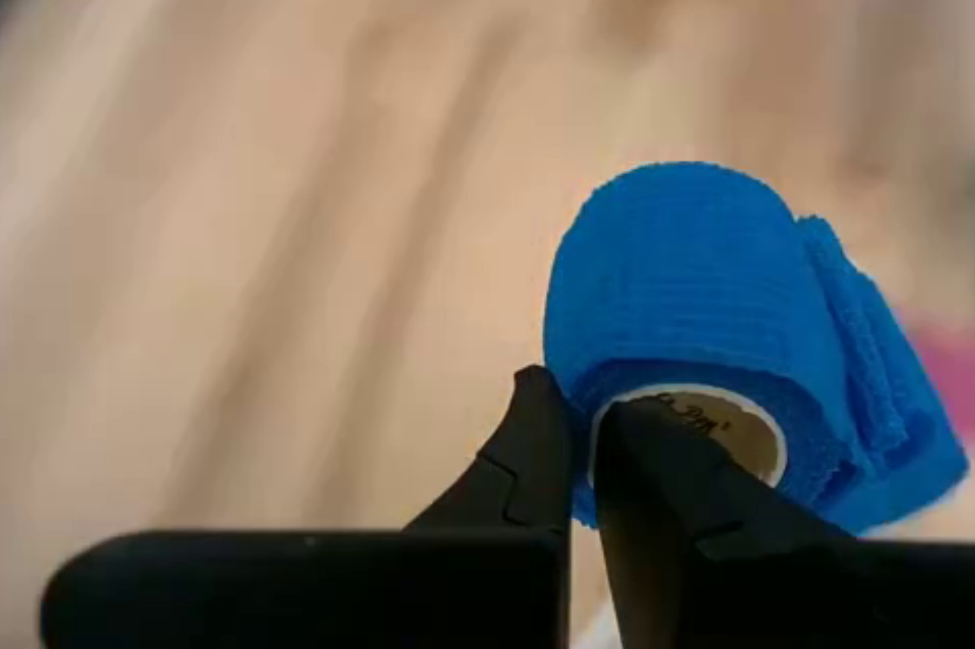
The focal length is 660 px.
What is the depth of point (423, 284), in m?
0.276
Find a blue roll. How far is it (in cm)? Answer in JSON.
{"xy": [712, 294], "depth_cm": 9.7}
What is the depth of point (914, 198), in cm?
34.7
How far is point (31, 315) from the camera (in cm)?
23.9
